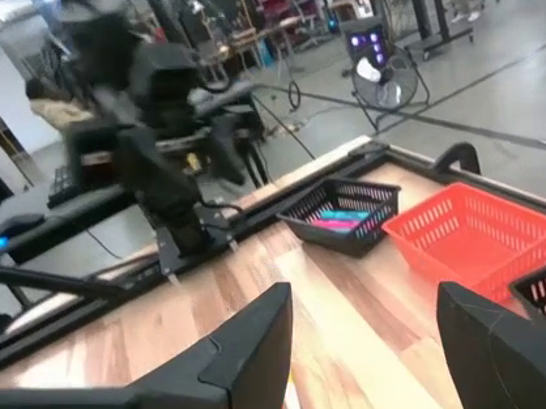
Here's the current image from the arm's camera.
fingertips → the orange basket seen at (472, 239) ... 41.0 cm
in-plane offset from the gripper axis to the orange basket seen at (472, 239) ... right: 15.9 cm and down: 13.4 cm
